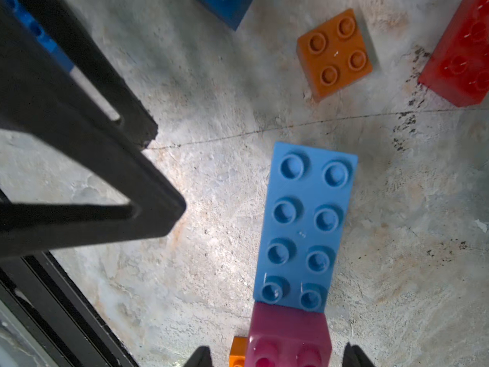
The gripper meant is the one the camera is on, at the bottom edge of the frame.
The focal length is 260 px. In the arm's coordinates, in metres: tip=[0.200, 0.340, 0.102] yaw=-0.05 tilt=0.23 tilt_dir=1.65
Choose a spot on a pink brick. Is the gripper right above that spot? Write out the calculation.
Pink brick: at (287, 364)
Spot straight below the gripper: (271, 356)
Gap right in the picture ≈ 0.006 m
Gap up in the picture ≈ -0.005 m
Picture right, in the arm's axes = (cos(yaw), sin(yaw)) = (cos(-0.05), sin(-0.05)) = (0.999, -0.050)
Picture up, in the arm's axes = (-sin(yaw), cos(yaw)) = (0.050, 0.999)
Move = gap right · picture right + gap up · picture up = 0.006 · (0.999, -0.050) + (-0.005) · (0.050, 0.999) = (0.006, -0.005) m
Target = tip + move = (0.200, 0.340) + (0.006, -0.005) = (0.206, 0.335) m
Length of the move = √(0.006² + (-0.005)²) = 0.008 m
Lined up (within 0.02 m)? 0.008 < 0.02, so yes
